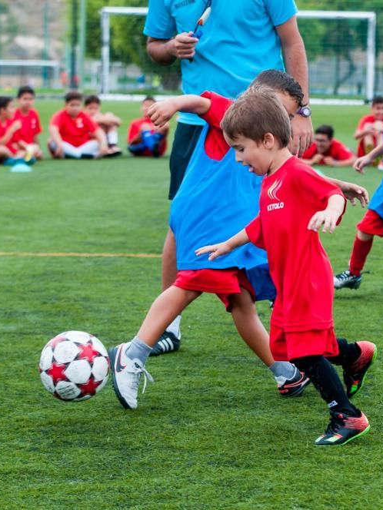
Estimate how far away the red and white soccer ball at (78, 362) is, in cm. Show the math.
Endpoints: (38, 366), (109, 366)
Physical span ~ 27.4 cm
Apparent span = 109 - 38 = 71 px
Focal length ~ 1060 px
Distance from the camera = focal length * physical span / apparent span = 1060 * 27.4 / 71 = 409.1 cm
